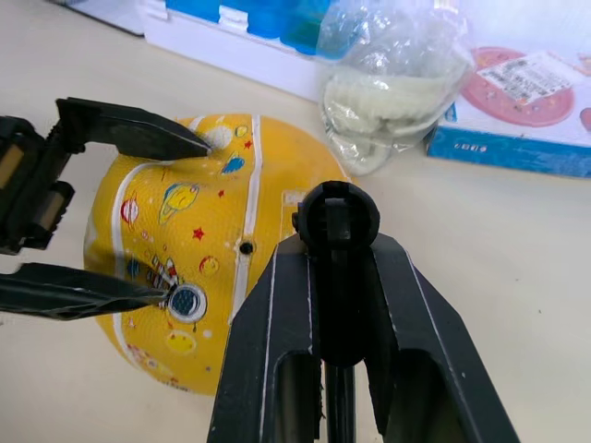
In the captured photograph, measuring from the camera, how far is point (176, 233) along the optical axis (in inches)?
6.19

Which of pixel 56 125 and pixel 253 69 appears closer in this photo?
pixel 56 125

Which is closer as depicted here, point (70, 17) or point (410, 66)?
point (410, 66)

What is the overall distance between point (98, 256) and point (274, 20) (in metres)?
0.368

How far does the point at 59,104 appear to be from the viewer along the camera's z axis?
0.561 feet

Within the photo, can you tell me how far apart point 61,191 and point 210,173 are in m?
0.082

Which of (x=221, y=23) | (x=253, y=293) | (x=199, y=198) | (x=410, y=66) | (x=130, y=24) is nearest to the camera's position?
(x=253, y=293)

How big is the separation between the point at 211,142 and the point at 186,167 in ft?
0.066

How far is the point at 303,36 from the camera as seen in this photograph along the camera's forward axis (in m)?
0.421

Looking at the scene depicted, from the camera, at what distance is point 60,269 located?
0.447 ft

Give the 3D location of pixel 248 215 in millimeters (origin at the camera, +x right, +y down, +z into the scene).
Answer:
(-20, -1, 157)

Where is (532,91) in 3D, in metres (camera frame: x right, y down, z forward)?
(0.289, -0.152, 0.432)

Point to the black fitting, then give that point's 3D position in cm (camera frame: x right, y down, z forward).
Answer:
[337,221], at (0.9, 0.1, 8.0)

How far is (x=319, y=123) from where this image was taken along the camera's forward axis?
0.453 m

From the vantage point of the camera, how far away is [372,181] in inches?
15.44

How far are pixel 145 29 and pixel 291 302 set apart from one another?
58.3 cm

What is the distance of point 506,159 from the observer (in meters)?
0.409

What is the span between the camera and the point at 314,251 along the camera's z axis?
3.17 inches
